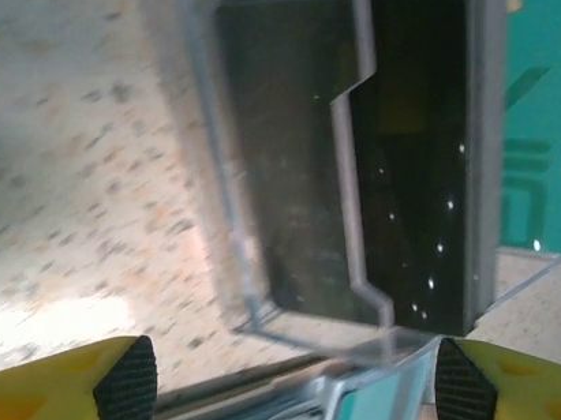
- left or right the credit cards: Right.
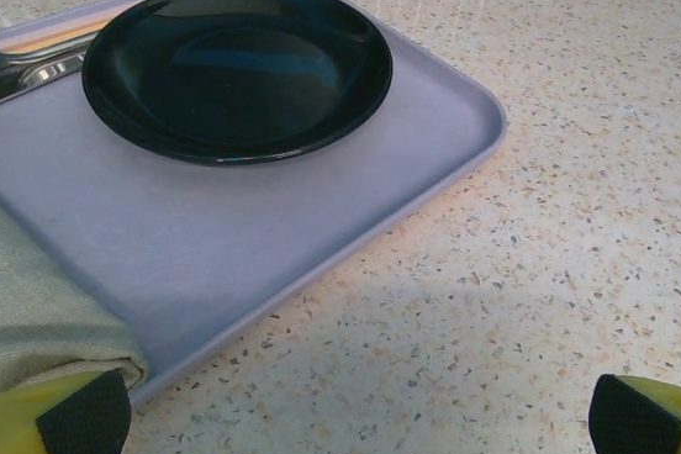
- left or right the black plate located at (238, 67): Left.
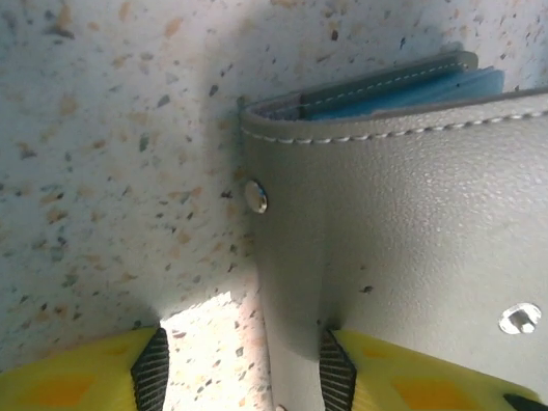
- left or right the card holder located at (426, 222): Right.
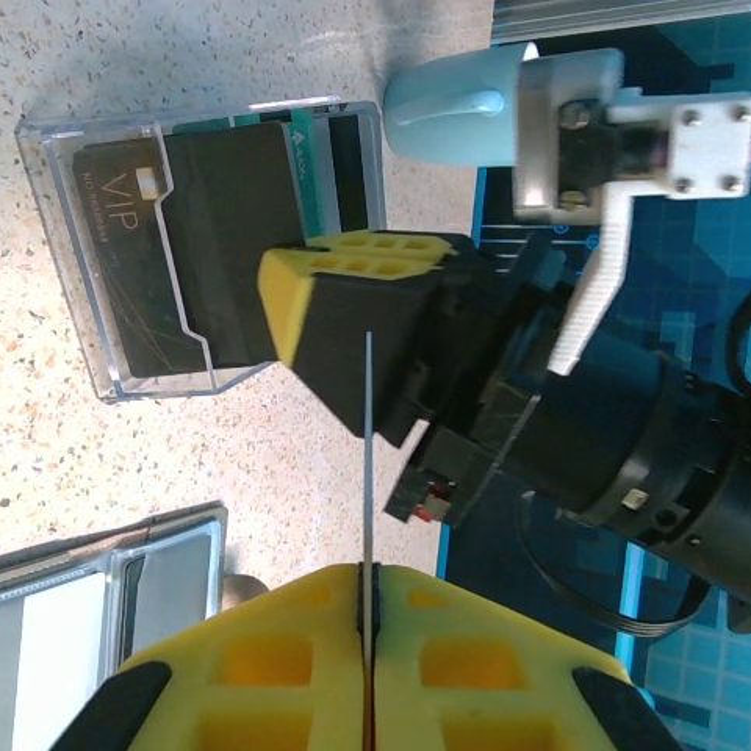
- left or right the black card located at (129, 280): Left.
